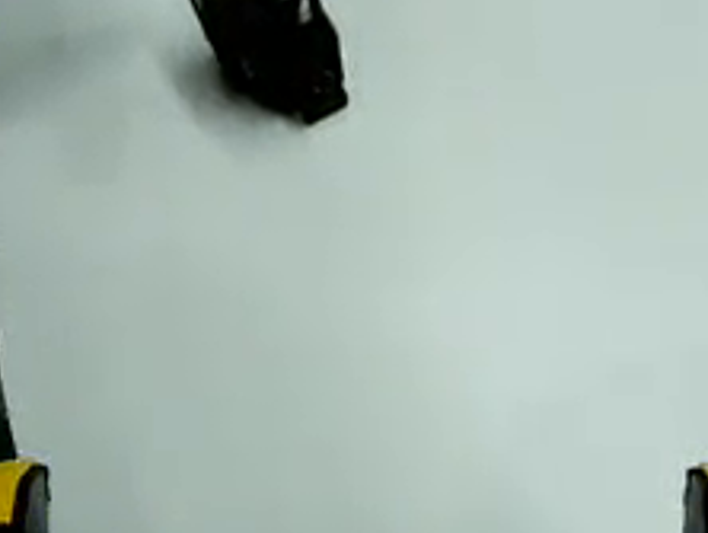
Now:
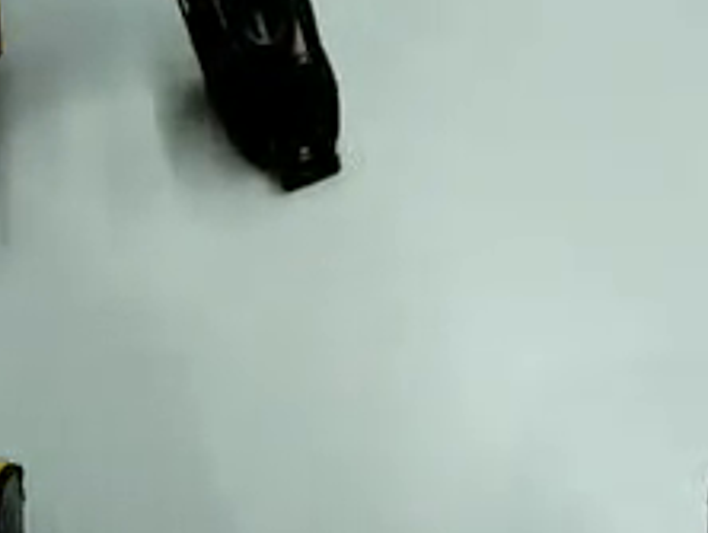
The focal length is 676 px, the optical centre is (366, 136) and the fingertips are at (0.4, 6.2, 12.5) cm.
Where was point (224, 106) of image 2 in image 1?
[238, 67]
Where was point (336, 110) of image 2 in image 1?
[338, 58]
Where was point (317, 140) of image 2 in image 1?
[327, 81]
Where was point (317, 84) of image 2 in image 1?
[322, 36]
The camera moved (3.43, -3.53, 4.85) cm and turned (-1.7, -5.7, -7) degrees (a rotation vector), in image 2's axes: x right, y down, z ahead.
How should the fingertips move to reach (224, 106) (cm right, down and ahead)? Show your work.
In image 1: (238, 67)
Lens distortion: small
With the camera's turn undone = (238, 67) rotated by (1.7, 5.7, 7) degrees = (317, 37)
Shift in x = 317 - 224 = 93 px
Pixels from centre = 317 - 366 = -49 px
Depth = (focal length * move right - pixels from centre * move ahead) / shift = (676 * 3.43 - (-49) * 4.85) / 93 = (2318.68 - (-237.65)) / 93 = 2556.33 / 93 = 27.5 cm
Right of the camera = (x - centre x) * depth / focal length = (224 - 366) * 27.5 / 676 = -5.8 cm
Down from the camera = (y - centre y) * depth / focal length = (106 - 136) * 27.5 / 676 = -1.2 cm
Offset = (right, down, depth) - fingertips = (-5.8, -1.2, 27.5) - (0.4, 6.2, 12.5) = (-6.2, -7.4, 15.0) cm
Would closing now pinch that exact spot? no
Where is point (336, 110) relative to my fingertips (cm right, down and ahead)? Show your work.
In image 1: (338, 58)
Lens distortion: small
With the camera's turn undone = (338, 58) rotated by (1.7, 5.7, 7) degrees = (416, 39)
Shift in x = 416 - 336 = 80 px
Pixels from centre = 416 - 366 = 50 px
Depth = (focal length * move right - pixels from centre * move ahead) / shift = (676 * 3.43 - 50 * 4.85) / 80 = (2318.68 - 242.5) / 80 = 2076.18 / 80 = 26.0 cm
Right of the camera = (x - centre x) * depth / focal length = (336 - 366) * 26.0 / 676 = -1.2 cm
Down from the camera = (y - centre y) * depth / focal length = (110 - 136) * 26.0 / 676 = -1.0 cm
Offset = (right, down, depth) - fingertips = (-1.2, -1.0, 26.0) - (0.4, 6.2, 12.5) = (-1.6, -7.2, 13.5) cm
Would closing now pinch that exact spot? no
